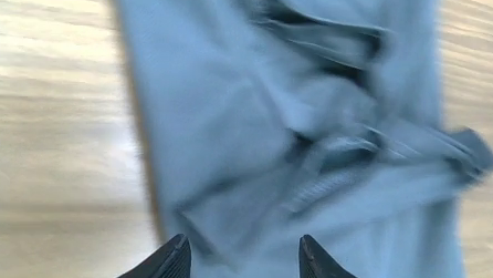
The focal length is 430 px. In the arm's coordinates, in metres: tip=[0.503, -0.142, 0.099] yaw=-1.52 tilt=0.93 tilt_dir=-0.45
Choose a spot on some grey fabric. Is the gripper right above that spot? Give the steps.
Grey fabric: pixel (281, 35)
Spot straight below the gripper: (164, 216)
Gap right in the image: about 0.069 m
Gap up in the image: about 0.095 m
Image right, in the arm's axes = (cos(yaw), sin(yaw)) = (cos(-1.52), sin(-1.52)) = (0.051, -0.999)
Image up, in the arm's axes = (-sin(yaw), cos(yaw)) = (0.999, 0.051)
Move = gap right * image right + gap up * image up = 0.069 * (0.051, -0.999) + 0.095 * (0.999, 0.051) = (0.098, -0.064) m
Target = tip + move = (0.503, -0.142) + (0.098, -0.064) = (0.601, -0.206) m
Length of the move = sqrt(0.098^2 + (-0.064)^2) = 0.117 m
Lined up (within 0.02 m)? 0.117 >= 0.02, so no
